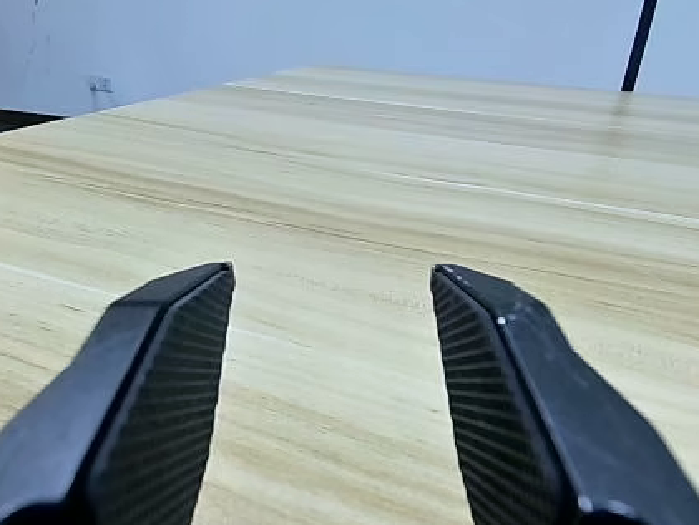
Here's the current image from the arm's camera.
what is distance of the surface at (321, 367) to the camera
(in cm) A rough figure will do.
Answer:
The distance from the camera to the surface at (321, 367) is 17 centimetres.
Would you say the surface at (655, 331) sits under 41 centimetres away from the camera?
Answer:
Yes.
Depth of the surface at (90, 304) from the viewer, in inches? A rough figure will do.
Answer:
Looking through the camera, the surface at (90, 304) is about 8 inches away.
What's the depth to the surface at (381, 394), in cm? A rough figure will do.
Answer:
In this image, the depth of the surface at (381, 394) is roughly 16 centimetres.
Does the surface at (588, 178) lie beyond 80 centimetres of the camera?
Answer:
No.
